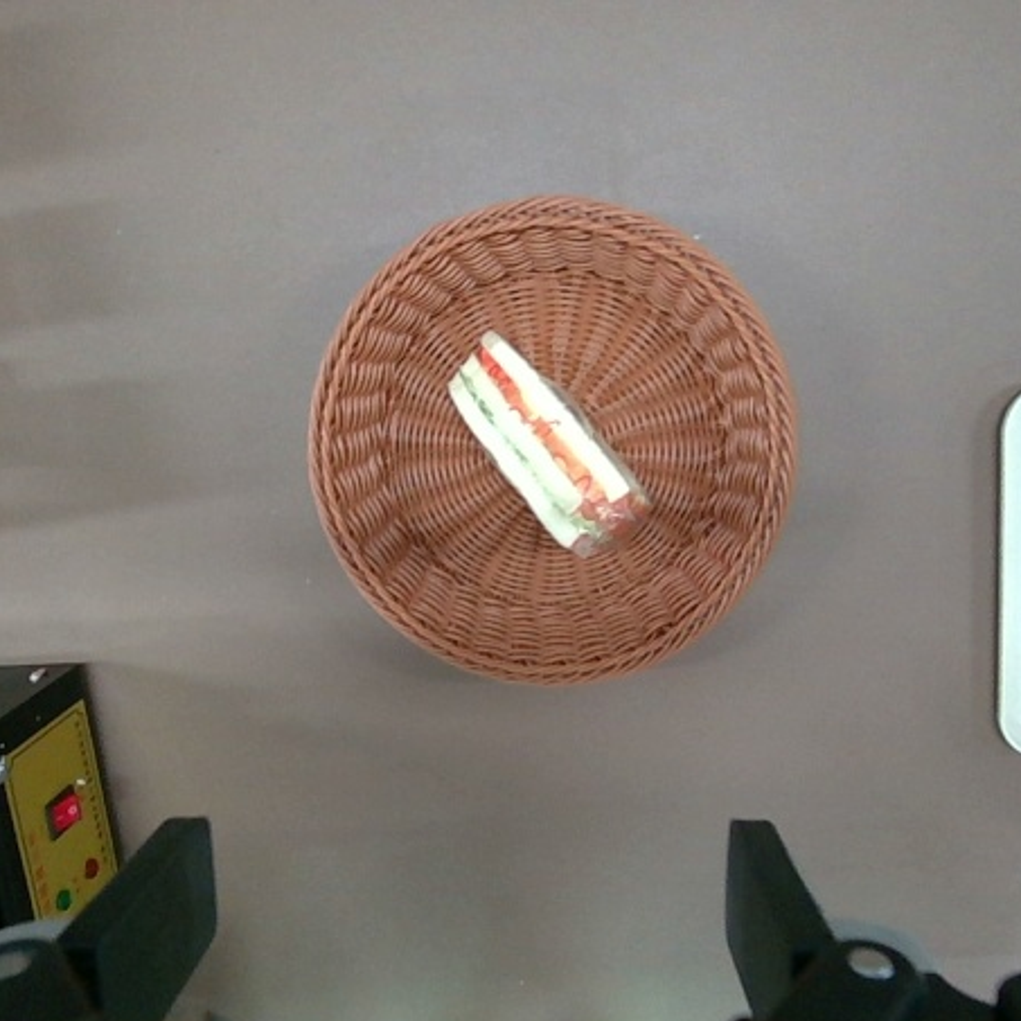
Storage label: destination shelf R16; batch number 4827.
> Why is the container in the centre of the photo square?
It is round, not square.
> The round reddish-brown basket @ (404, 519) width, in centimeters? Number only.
29.2
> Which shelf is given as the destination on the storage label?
Shelf R16.
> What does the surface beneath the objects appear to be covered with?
It appears to be covered with a smooth, plain cloth or sheet-like material.
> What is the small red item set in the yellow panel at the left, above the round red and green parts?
A rocker switch.
